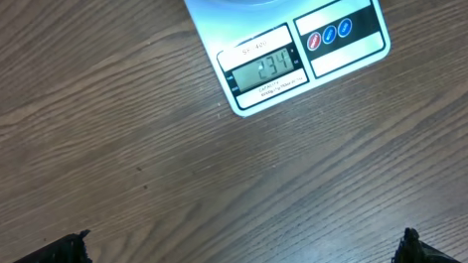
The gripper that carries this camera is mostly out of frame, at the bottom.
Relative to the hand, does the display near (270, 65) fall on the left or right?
Right
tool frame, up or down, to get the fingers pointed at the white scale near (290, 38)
Up
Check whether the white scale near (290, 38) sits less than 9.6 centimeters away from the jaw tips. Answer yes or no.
No
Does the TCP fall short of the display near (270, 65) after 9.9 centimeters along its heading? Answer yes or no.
Yes
